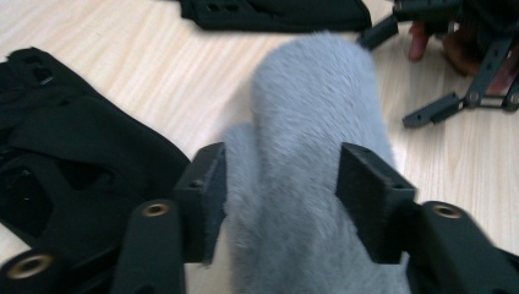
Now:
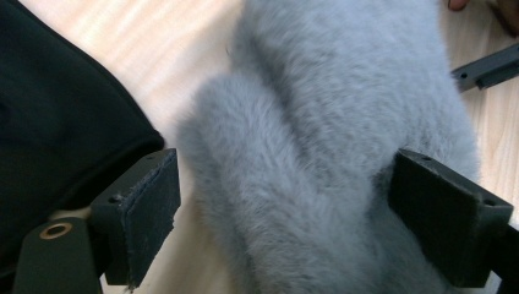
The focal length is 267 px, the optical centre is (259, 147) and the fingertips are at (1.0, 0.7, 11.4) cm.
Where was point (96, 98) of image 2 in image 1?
[164, 159]
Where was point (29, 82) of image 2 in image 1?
[123, 153]
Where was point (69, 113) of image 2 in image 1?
[149, 173]
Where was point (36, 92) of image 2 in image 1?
[127, 160]
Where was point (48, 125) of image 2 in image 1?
[138, 181]
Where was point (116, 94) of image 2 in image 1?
[175, 154]
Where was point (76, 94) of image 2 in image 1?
[152, 159]
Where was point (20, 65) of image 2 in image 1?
[116, 142]
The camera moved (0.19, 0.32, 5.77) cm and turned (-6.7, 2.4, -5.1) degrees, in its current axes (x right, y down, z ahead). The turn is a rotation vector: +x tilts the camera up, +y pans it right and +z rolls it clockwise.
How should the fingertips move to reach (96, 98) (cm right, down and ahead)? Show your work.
Same point in image 1: (164, 159)
Lens distortion: small
Without the rotation = (164, 159) rotated by (6.7, -2.4, 5.1) degrees = (152, 119)
Shift in x = 152 − 96 = 56 px
Pixels from centre = 152 − 259 = -107 px
Depth = (focal length × move right − pixels from centre × move ahead) / shift = (267 × 0.19 − (-107) × 5.77) / 56 = (50.73 − (-617.39)) / 56 = 668.12 / 56 = 11.9 cm
Right of the camera = (x − centre x) × depth / focal length = (96 − 259) × 11.9 / 267 = -7.3 cm
Down from the camera = (y − centre y) × depth / focal length = (98 − 147) × 11.9 / 267 = -2.2 cm
From the fingertips = (right, down, depth) − fingertips = (-7.3, -2.2, 11.9) − (1.0, 0.7, 11.4) = (-8.3, -2.9, 0.5) cm
Is that point where the fingertips would close? no
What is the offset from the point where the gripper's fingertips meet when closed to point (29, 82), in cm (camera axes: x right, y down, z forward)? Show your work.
Same point in image 1: (123, 153)
Lens distortion: small
Without the rotation = (123, 153) rotated by (6.7, -2.4, 5.1) degrees = (109, 108)
Shift in x = 109 − 29 = 80 px
Pixels from centre = 109 − 259 = -150 px
Depth = (focal length × move right − pixels from centre × move ahead) / shift = (267 × 0.19 − (-150) × 5.77) / 80 = (50.73 − (-865.5)) / 80 = 916.23 / 80 = 11.5 cm
Right of the camera = (x − centre x) × depth / focal length = (29 − 259) × 11.5 / 267 = -9.9 cm
Down from the camera = (y − centre y) × depth / focal length = (82 − 147) × 11.5 / 267 = -2.8 cm
From the fingertips = (right, down, depth) − fingertips = (-9.9, -2.8, 11.5) − (1.0, 0.7, 11.4) = (-10.9, -3.5, 0.1) cm
Is that point where the fingertips would close? no
